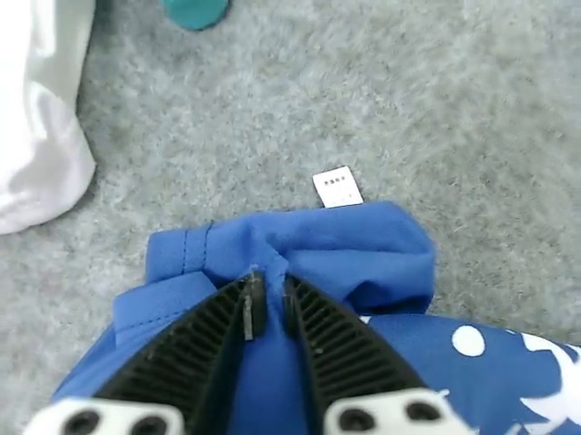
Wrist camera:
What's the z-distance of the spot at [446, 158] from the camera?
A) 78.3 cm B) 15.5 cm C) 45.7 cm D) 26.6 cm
B)
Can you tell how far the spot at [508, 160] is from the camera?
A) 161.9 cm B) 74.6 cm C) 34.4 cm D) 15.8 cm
D)
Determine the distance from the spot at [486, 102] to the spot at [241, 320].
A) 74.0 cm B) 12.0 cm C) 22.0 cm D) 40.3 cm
B)
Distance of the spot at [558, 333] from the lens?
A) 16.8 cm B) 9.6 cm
A)
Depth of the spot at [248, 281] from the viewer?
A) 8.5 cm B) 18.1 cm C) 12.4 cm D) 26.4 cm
C)
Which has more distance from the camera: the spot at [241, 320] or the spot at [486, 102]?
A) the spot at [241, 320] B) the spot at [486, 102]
B)
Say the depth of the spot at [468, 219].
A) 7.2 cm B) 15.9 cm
B)
